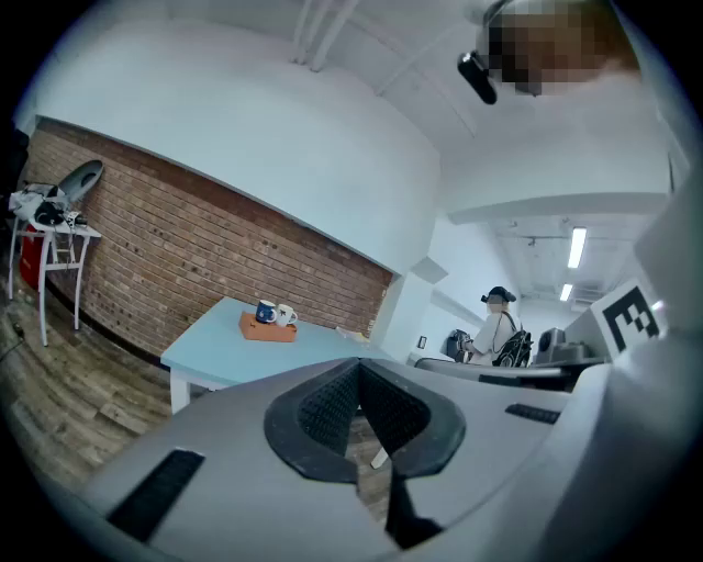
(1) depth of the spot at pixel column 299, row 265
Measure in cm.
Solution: Around 116 cm.
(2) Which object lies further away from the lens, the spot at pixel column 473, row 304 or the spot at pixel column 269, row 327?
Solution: The spot at pixel column 473, row 304.
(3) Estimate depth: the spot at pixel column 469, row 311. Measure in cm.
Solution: Around 217 cm.
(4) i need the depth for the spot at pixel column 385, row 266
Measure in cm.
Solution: Around 136 cm.
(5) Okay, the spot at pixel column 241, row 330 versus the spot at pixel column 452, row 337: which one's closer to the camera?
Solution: The spot at pixel column 241, row 330.
